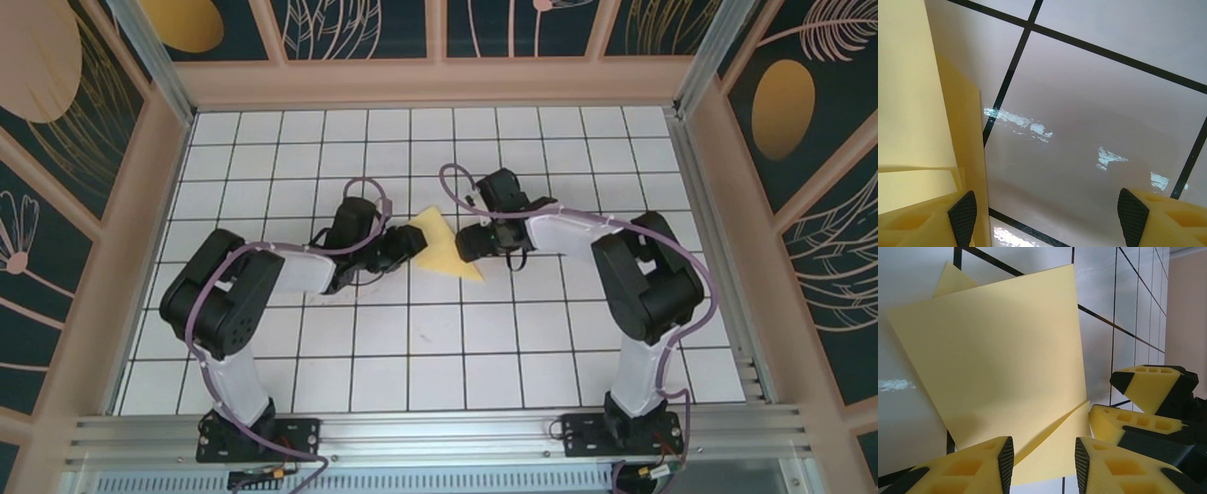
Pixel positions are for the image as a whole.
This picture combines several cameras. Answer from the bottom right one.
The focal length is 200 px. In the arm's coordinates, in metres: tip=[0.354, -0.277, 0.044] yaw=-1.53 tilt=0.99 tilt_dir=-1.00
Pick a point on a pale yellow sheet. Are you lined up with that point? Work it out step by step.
Pale yellow sheet: pixel (996, 350)
Where the gripper would land if it went straight down: (1005, 434)
Gap right in the picture ≈ -0.010 m
Gap up in the picture ≈ 0.044 m
Picture right, in the arm's axes = (cos(yaw), sin(yaw)) = (cos(-1.53), sin(-1.53)) = (0.041, -0.999)
Picture up, in the arm's axes = (-sin(yaw), cos(yaw)) = (0.999, 0.041)
Move = gap right × picture right + gap up × picture up = -0.010 × (0.041, -0.999) + 0.044 × (0.999, 0.041) = (0.044, 0.012) m
Target = tip + move = (0.354, -0.277) + (0.044, 0.012) = (0.398, -0.265) m
Distance to move = √(0.044² + 0.012²) = 0.046 m
Lined up (within 0.02 m)? 0.046 ≥ 0.02, so no
